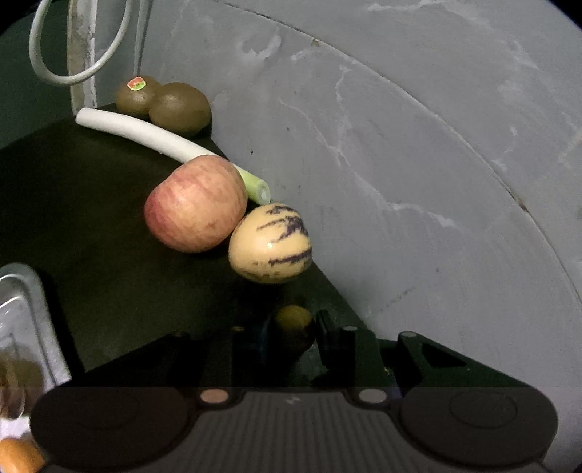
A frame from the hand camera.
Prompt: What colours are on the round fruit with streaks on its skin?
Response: It is pale yellow with dark purple streaks.

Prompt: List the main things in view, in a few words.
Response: Round fruits, leek-like stalk, white cable, dark tabletop, grey marbled surface, black gripper, part of a grey container

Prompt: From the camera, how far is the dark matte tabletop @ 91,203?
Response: 17.4 centimeters

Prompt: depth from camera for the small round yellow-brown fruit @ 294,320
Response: 13.2 centimeters

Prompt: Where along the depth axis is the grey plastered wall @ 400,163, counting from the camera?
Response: 13.2 centimeters

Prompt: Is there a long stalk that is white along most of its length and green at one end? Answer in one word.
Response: Yes

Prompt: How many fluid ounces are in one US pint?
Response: There are 16 US fluid ounces in one US pint.

